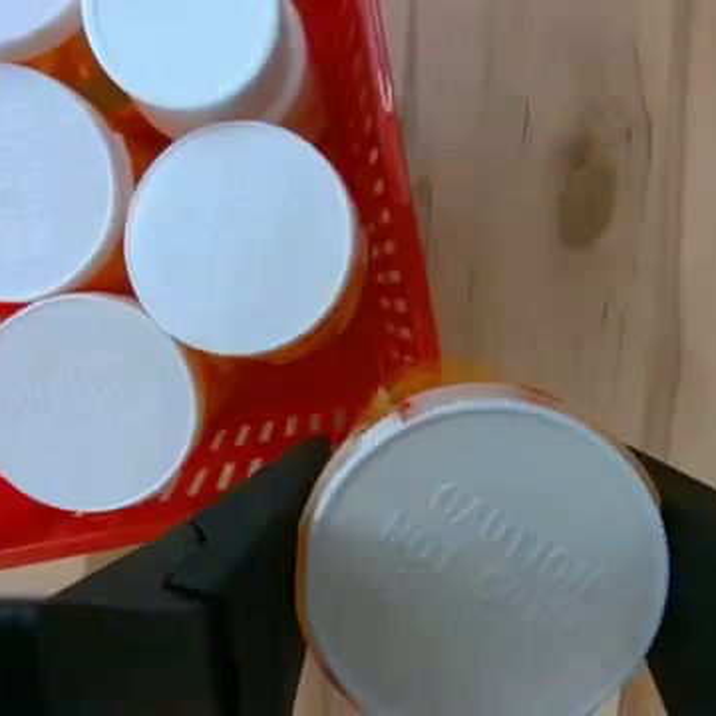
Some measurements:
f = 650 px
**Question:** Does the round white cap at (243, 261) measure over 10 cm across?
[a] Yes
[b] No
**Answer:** b

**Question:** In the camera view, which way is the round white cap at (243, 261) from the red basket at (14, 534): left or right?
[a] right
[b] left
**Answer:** a

